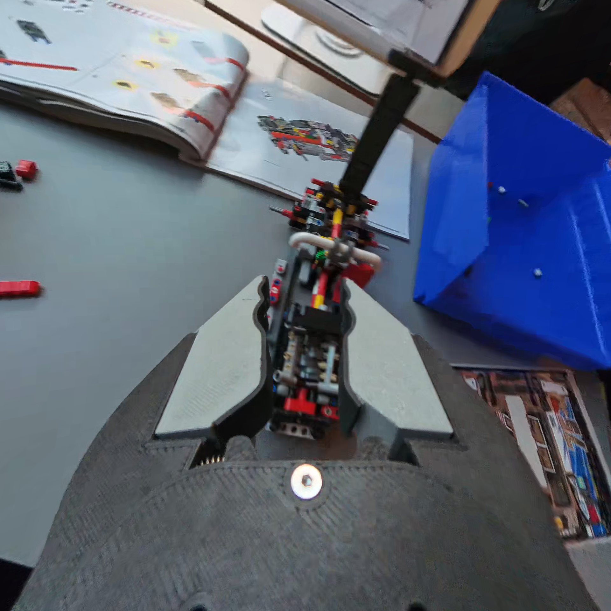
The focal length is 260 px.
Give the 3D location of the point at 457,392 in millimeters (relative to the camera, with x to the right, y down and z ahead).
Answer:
(43, 25, 73)

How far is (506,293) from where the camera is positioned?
12.85 inches

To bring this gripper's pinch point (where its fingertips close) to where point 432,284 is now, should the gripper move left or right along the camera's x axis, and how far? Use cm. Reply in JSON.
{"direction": "right", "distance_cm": 12.5}

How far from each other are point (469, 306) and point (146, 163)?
339 mm

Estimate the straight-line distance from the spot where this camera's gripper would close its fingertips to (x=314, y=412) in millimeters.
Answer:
100

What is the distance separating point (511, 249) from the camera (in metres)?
0.362

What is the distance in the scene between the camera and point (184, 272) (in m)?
0.226

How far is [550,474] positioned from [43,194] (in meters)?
0.529

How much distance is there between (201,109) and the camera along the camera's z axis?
260 millimetres

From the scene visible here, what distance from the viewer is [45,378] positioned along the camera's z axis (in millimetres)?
174

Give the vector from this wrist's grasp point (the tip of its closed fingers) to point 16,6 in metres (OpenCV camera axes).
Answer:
(-0.303, -0.300, 0.116)

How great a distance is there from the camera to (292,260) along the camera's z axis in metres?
0.259

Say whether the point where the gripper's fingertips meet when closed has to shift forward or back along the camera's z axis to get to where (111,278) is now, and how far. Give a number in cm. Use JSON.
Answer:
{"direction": "forward", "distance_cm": 5.4}

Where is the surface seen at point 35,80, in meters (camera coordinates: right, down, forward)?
(-0.237, -0.198, 0.225)

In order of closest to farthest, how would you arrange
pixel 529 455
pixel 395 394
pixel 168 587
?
pixel 168 587 < pixel 395 394 < pixel 529 455

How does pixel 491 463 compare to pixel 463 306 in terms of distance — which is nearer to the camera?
pixel 491 463

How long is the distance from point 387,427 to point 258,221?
0.243 metres

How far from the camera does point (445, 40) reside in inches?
12.81

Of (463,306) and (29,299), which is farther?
(463,306)

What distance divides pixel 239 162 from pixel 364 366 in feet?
0.923

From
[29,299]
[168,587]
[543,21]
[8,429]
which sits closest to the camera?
[168,587]

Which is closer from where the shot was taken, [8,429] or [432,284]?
[8,429]

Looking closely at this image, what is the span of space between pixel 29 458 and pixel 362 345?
218 millimetres

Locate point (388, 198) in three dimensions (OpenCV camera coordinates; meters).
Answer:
(0.106, -0.137, 0.328)

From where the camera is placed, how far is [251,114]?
0.309m

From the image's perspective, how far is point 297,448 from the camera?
0.200 metres

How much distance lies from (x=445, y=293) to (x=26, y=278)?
33.7 centimetres
